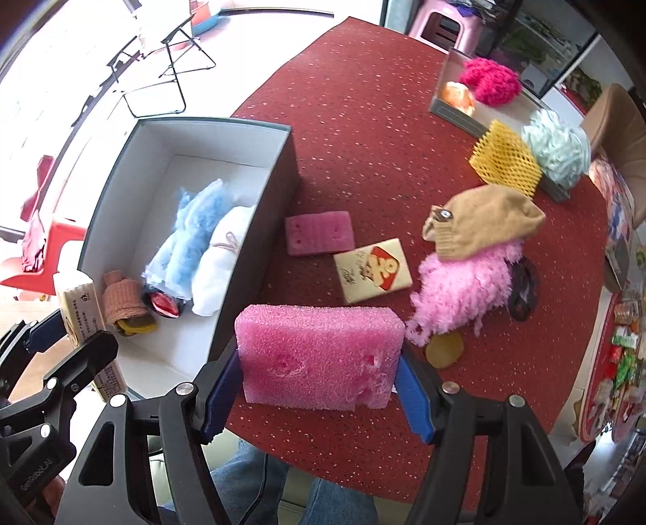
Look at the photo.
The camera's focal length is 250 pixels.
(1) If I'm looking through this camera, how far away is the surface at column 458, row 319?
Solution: ~21.4 centimeters
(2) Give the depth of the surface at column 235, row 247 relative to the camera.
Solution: ~21.2 centimeters
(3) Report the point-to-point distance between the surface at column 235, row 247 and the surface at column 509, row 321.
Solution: ~33.4 centimeters
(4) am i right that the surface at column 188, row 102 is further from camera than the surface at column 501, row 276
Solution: yes
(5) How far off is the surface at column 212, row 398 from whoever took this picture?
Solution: ~6.7 centimeters
